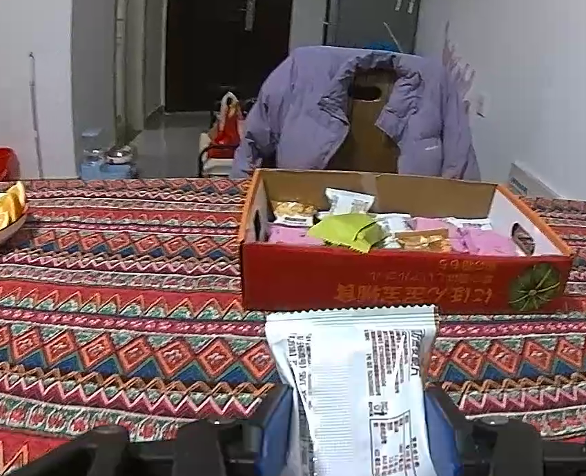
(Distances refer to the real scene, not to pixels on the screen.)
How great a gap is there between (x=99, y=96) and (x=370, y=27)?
1.771 meters

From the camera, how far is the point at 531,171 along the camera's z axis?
1.545 m

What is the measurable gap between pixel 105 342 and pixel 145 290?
0.093 m

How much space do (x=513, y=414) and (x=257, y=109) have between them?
1.225m

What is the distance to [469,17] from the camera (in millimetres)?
2108

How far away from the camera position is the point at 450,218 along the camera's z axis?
0.677 meters

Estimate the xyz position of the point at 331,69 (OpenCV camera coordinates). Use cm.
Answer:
(9.6, -45.8, 134.8)

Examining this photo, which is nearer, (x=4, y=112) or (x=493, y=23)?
(x=493, y=23)

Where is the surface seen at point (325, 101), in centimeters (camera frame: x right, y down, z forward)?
(8.1, -36.5, 134.7)

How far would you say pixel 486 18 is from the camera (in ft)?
6.282

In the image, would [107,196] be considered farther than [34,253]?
Yes

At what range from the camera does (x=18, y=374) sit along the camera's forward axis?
37.8 centimetres

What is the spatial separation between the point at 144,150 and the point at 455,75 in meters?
2.298

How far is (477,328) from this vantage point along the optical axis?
1.527ft

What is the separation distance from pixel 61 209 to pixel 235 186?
26.8 centimetres

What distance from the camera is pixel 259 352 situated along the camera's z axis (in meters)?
0.426

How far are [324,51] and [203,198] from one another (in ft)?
2.656

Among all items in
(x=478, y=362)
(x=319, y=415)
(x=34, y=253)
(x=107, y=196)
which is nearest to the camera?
(x=319, y=415)

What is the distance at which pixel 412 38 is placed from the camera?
9.855 ft

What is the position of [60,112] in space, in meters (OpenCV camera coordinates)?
(-1.342, -0.725, 2.686)

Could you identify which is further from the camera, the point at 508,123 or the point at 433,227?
the point at 508,123

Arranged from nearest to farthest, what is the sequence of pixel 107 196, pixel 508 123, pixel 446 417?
pixel 446 417 → pixel 107 196 → pixel 508 123

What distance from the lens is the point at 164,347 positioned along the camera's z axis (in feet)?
1.396
